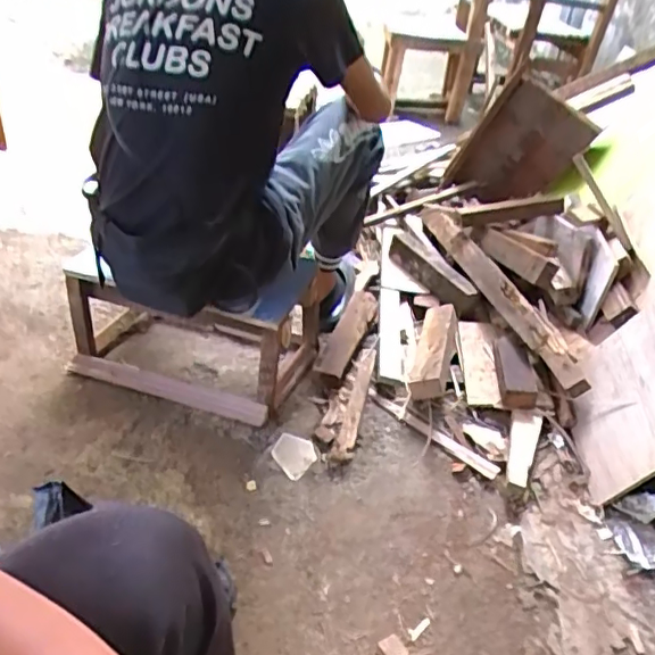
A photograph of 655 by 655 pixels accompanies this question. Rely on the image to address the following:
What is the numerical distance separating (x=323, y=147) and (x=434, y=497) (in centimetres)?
66.2

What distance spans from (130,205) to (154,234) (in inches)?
2.73

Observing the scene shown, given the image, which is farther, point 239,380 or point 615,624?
point 239,380

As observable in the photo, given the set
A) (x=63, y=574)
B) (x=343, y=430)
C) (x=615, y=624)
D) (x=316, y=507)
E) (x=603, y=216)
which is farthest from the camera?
(x=603, y=216)

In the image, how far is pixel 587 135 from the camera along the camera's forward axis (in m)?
1.80

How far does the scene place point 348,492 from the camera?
109.1 centimetres

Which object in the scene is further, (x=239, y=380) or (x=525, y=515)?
(x=239, y=380)

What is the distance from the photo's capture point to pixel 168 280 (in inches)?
38.08

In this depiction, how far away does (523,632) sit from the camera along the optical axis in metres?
0.91

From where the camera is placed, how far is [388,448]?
47.37 inches

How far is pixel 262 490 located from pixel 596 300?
0.87 meters

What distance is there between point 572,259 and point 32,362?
1179 millimetres

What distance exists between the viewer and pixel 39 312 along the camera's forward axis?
1.44m

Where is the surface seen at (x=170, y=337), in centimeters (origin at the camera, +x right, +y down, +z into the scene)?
(-35.4, 2.2, 142.6)

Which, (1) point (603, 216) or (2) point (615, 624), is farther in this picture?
(1) point (603, 216)

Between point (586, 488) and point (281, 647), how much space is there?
60.4cm

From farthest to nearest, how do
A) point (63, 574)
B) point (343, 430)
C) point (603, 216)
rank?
point (603, 216), point (343, 430), point (63, 574)

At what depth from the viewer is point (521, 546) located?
101.8cm

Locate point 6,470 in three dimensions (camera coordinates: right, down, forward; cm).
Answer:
(-53.5, 23.8, 105.6)

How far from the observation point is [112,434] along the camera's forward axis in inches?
43.89

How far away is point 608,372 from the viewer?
124.0 centimetres

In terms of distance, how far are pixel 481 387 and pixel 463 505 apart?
292 millimetres

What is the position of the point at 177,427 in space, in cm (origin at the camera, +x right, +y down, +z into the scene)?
(-27.8, 18.5, 118.0)
